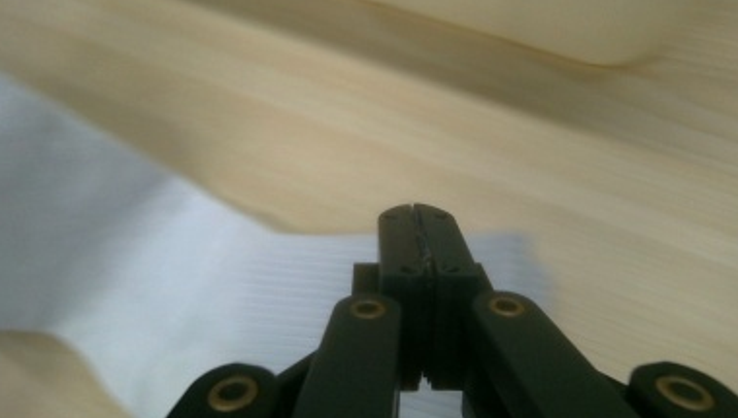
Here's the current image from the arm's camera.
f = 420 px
1. Estimate the distance between the camera and the spot at column 12, row 230. Measure in cm. Round it. Format: JSON
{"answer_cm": 21}
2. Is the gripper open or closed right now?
It's closed.
3. Let me know the depth of the spot located at column 505, row 14. Measure in cm. Round it. Format: JSON
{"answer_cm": 17}
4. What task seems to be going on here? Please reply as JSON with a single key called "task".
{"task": "handling a white piece of fabric on a wooden surface"}
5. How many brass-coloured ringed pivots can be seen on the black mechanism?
There are four brass-coloured ringed pivots in view.
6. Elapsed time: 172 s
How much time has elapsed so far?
172 s
7. How much further from the lens than the worktop located at column 505, row 160 is the spot located at column 109, row 269? Measure in cm. Round it. Format: JSON
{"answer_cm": 3}
